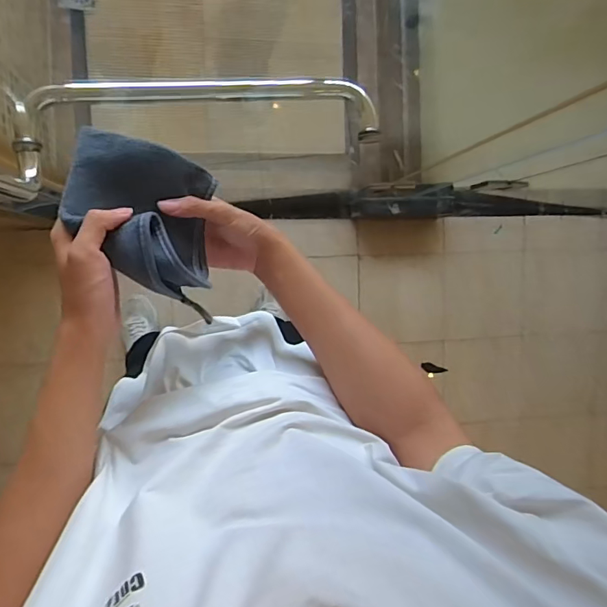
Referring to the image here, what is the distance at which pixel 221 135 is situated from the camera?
1.36m

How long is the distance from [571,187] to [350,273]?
0.78m

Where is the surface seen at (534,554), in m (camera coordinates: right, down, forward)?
(0.130, 0.140, 0.264)

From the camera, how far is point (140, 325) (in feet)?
4.34

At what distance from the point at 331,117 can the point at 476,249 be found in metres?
0.63

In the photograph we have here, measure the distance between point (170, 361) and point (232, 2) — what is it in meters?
1.24

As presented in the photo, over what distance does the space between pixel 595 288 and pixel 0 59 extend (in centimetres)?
166.9

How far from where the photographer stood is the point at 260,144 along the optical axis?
1.37 metres

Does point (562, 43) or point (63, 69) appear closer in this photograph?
point (63, 69)

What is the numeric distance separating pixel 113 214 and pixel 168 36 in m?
1.19

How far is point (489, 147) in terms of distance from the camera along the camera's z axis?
4.301 feet

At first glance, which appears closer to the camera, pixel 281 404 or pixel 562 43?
pixel 281 404

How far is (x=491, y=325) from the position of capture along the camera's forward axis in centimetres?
149.7

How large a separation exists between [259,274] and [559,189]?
4.747 feet

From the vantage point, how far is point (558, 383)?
57.79 inches

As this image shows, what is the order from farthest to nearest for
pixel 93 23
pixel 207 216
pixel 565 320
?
pixel 565 320, pixel 93 23, pixel 207 216

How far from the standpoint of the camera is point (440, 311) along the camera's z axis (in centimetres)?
148.8

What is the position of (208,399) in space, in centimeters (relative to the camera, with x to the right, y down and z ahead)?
(-8.3, 8.4, 41.2)

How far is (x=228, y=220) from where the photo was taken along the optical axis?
44.9 centimetres

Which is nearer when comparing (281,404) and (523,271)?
(281,404)

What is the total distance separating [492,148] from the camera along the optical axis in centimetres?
130.8

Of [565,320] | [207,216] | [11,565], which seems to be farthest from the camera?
[565,320]

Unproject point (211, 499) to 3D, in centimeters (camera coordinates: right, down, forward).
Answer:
(-6.6, 14.0, 33.7)
